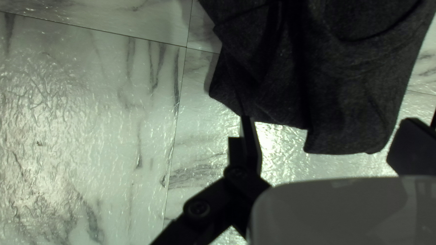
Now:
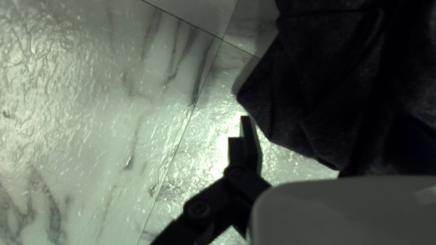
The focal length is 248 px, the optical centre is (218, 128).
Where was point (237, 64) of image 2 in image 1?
[204, 63]
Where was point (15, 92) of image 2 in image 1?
[42, 125]
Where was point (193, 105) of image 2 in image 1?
[177, 104]
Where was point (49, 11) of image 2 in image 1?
[53, 60]
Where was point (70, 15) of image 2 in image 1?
[69, 58]
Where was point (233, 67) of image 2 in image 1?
[201, 66]
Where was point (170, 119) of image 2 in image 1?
[162, 119]
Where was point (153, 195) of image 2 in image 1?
[165, 185]
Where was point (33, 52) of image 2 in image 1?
[49, 92]
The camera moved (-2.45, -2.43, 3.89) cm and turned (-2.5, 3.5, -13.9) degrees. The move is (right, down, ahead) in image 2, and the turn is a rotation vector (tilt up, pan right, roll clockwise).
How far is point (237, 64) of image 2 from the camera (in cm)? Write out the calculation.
Same point in image 1: (204, 63)
Lens distortion: small
Without the rotation = (204, 63) rotated by (2.5, -3.5, 13.9) degrees = (206, 48)
Parallax in x = 206 - 237 = -31 px
Pixels from centre = 206 - 218 = -12 px
Depth = (focal length * move right - pixels from centre * move ahead) / parallax = (248 * (-2.45) - (-12) * 3.89) / (-31) = (-607.6 - (-46.68)) / (-31) = -560.92 / (-31) = 18.1 cm
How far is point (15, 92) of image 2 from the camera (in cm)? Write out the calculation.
Same point in image 1: (42, 125)
Lens distortion: small
Without the rotation = (42, 125) rotated by (2.5, -3.5, 13.9) degrees = (25, 68)
Parallax in y = 68 - 92 = -24 px
Pixels from centre = 68 - 128 = -60 px
Depth = (focal length * move down - pixels from centre * move ahead) / parallax = (248 * (-2.43) - (-60) * 3.89) / (-24) = (-602.64 - (-233.4)) / (-24) = -369.24 / (-24) = 15.4 cm
